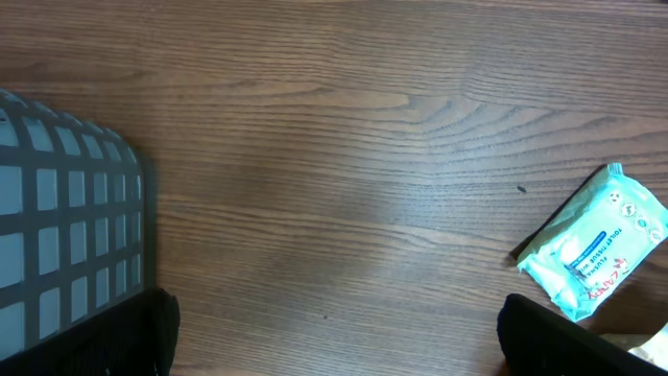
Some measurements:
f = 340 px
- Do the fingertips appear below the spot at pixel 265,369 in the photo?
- No
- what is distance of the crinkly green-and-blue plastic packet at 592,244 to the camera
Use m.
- 0.28 m
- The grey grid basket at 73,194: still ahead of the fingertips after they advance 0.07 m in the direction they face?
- Yes
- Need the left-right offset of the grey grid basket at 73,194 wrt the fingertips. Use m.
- Left by 0.17 m
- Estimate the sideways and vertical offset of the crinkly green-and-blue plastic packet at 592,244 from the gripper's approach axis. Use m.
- Right by 0.22 m / down by 0.09 m
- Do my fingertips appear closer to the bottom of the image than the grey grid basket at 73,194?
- Yes
